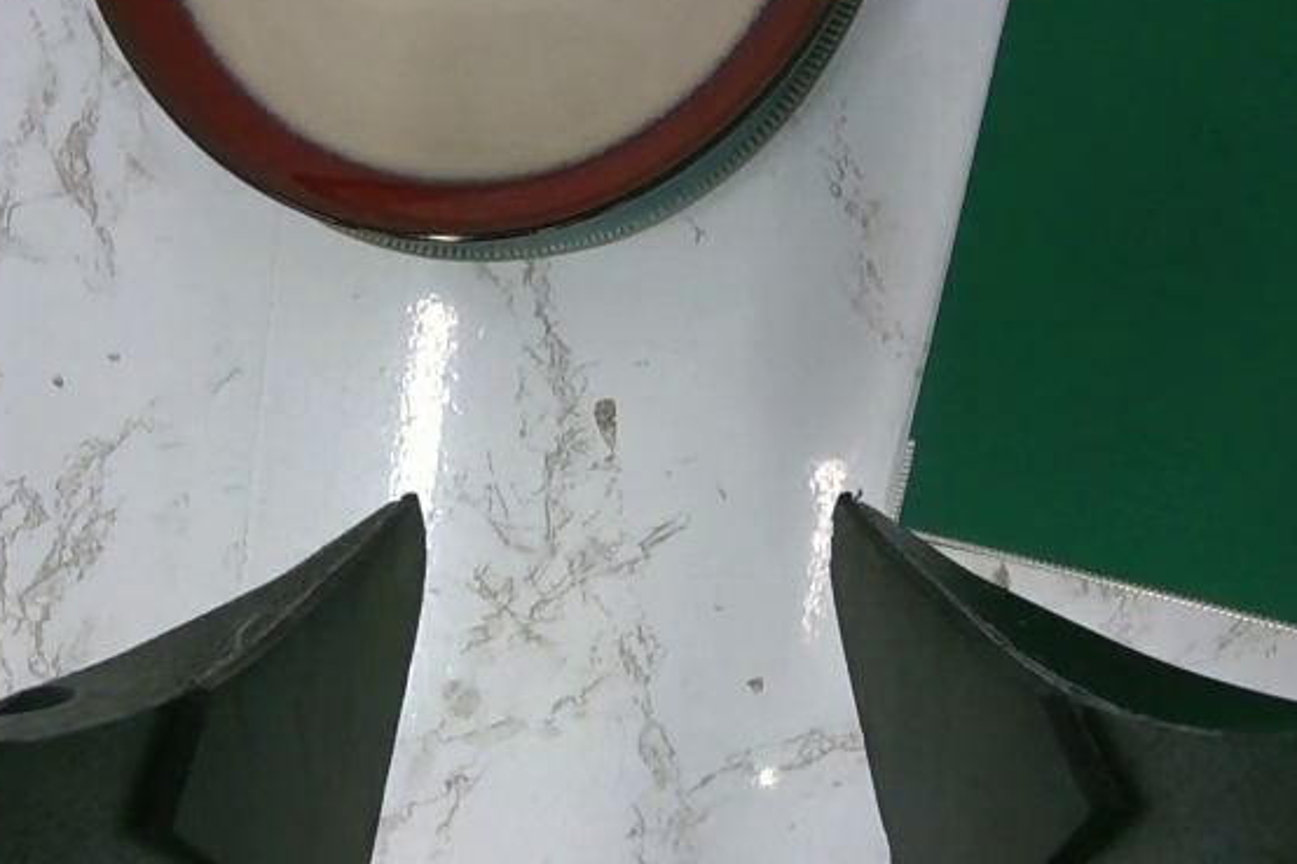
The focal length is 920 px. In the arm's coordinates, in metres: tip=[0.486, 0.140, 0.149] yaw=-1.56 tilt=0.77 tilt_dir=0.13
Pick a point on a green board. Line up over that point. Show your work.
Green board: at (1153, 406)
Going straight down, the gripper lands at: (680, 423)
Gap right in the picture ≈ 0.127 m
Gap up in the picture ≈ 0.008 m
Picture right, in the arm's axes = (cos(yaw), sin(yaw)) = (cos(-1.56), sin(-1.56)) = (0.011, -1.000)
Picture up, in the arm's axes = (-sin(yaw), cos(yaw)) = (1.000, 0.011)
Move = gap right × picture right + gap up × picture up = 0.127 × (0.011, -1.000) + 0.008 × (1.000, 0.011) = (0.009, -0.127) m
Goal = tip + move = (0.486, 0.140) + (0.009, -0.127) = (0.495, 0.013) m
Distance to move = √(0.009² + (-0.127)²) = 0.127 m
Lined up already (within 0.02 m)? 0.127 ≥ 0.02, so no
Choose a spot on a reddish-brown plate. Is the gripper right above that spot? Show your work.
Reddish-brown plate: at (586, 202)
Going straight down, the gripper lands at: (680, 423)
Gap right in the picture ≈ -0.018 m
Gap up in the picture ≈ 0.060 m
Picture right, in the arm's axes = (cos(yaw), sin(yaw)) = (cos(-1.56), sin(-1.56)) = (0.011, -1.000)
Picture up, in the arm's axes = (-sin(yaw), cos(yaw)) = (1.000, 0.011)
Move = gap right × picture right + gap up × picture up = -0.018 × (0.011, -1.000) + 0.060 × (1.000, 0.011) = (0.060, 0.019) m
Goal = tip + move = (0.486, 0.140) + (0.060, 0.019) = (0.546, 0.159) m
Distance to move = √(0.060² + 0.019²) = 0.063 m
Lined up (within 0.02 m)? 0.063 ≥ 0.02, so no
